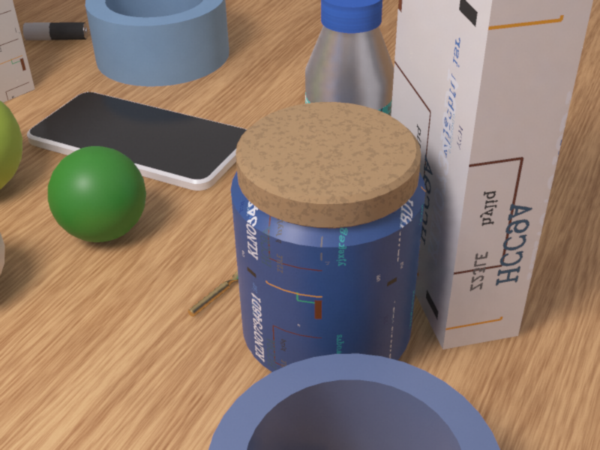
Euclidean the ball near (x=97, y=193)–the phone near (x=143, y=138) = 11.3 cm
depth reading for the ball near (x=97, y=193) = 40.7 cm
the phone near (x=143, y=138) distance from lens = 51.2 cm
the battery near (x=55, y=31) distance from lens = 64.2 cm
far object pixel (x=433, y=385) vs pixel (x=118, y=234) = pixel (x=118, y=234)
